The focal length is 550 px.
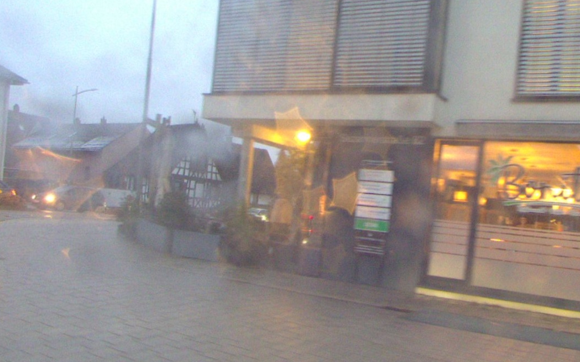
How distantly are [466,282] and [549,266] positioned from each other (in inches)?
55.5

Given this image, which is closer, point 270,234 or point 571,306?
point 571,306

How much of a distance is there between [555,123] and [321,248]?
188 inches

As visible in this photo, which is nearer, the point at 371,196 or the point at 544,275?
the point at 544,275

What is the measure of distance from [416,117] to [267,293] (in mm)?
3773

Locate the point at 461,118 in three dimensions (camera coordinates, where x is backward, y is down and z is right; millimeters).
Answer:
(-9363, -1057, 3007)

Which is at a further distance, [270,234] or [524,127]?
[270,234]

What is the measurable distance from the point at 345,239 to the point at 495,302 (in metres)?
3.02

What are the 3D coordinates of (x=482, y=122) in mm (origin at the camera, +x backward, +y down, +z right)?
(-8991, -962, 3246)

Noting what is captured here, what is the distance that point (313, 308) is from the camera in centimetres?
715

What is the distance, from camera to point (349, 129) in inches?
412

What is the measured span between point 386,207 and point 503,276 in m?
2.39

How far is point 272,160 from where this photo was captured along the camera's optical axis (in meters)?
12.1

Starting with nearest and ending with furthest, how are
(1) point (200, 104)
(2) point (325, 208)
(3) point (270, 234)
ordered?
(2) point (325, 208)
(1) point (200, 104)
(3) point (270, 234)

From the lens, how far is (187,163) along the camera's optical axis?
53431 millimetres

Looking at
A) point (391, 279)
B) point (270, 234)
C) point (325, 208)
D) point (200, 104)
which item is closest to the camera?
point (391, 279)

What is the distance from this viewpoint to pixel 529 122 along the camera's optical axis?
8.54m

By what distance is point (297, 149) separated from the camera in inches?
455

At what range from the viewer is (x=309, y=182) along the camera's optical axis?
1101 cm

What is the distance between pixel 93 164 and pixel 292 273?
5479 cm

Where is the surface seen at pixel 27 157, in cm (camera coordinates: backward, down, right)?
(-5803, -207, -2573)

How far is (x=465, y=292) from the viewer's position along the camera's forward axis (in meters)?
9.05

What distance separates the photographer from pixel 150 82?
15.3 m
